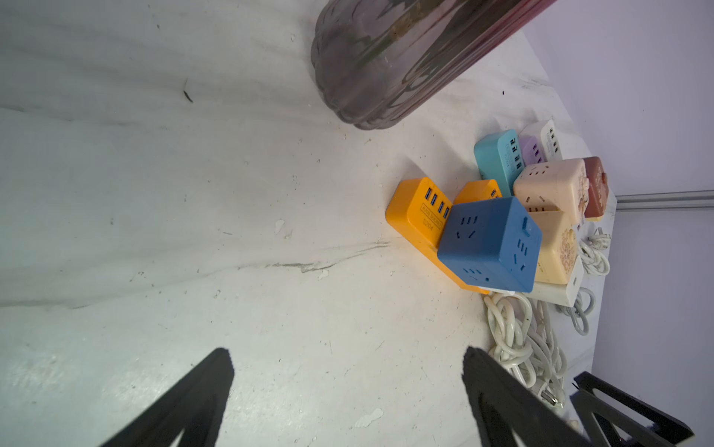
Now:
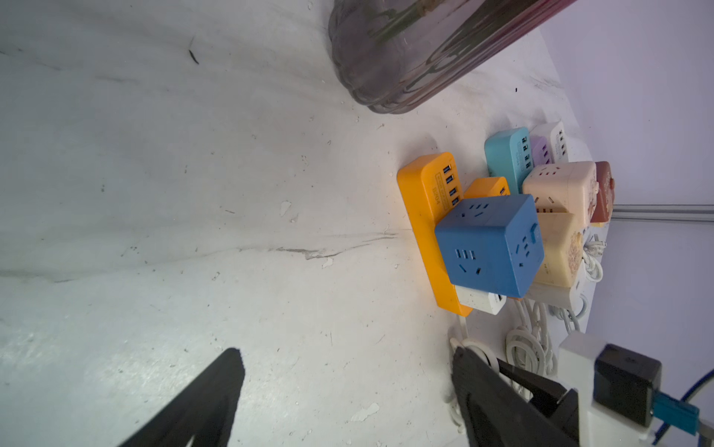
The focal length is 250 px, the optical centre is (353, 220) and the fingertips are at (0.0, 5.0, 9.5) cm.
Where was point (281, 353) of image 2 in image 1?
[282, 363]
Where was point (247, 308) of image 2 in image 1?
[248, 322]
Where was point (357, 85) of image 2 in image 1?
[342, 106]
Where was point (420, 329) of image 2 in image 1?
[419, 333]
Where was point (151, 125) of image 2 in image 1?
[151, 161]
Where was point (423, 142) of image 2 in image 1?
[410, 152]
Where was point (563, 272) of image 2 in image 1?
[557, 269]
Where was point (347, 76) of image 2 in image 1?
[331, 99]
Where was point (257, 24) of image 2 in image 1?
[244, 60]
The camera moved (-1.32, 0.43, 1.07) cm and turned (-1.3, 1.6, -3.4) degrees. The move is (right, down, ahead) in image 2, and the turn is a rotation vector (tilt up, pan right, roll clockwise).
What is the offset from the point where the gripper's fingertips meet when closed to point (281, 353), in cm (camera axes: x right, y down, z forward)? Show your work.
Same point in image 1: (282, 363)
Lens distortion: small, but non-square pixels can throw off triangulation
Estimated depth ≈ 18.6 cm
Right of the camera ≈ -5.3 cm
Down from the camera ≈ 9.3 cm
Offset = (right, down, depth) - fingertips = (-5.3, 9.3, 18.6) - (0.0, 5.0, 9.5) = (-5.3, 4.3, 9.1) cm
Would the fingertips close on that exact spot? no
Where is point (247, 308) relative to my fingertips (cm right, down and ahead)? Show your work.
Same point in image 1: (248, 322)
Lens distortion: small
With the camera's turn undone = (248, 322) rotated by (1.3, -1.6, 3.4) degrees = (235, 310)
Disparity in x = 235 - 247 = -12 px
Pixels from centre = 235 - 353 = -118 px
Depth = (focal length × move right - pixels from centre × move ahead) / disparity = (250 × (-1.32) - (-118) × 1.07) / (-12) = (-330 - (-126.26)) / (-12) = -203.74 / (-12) = 17.0 cm
Right of the camera ≈ -7.2 cm
Down from the camera ≈ 5.6 cm
Offset = (right, down, depth) - fingertips = (-7.2, 5.6, 17.0) - (0.0, 5.0, 9.5) = (-7.2, 0.6, 7.5) cm
Would the fingertips close on that exact spot? no
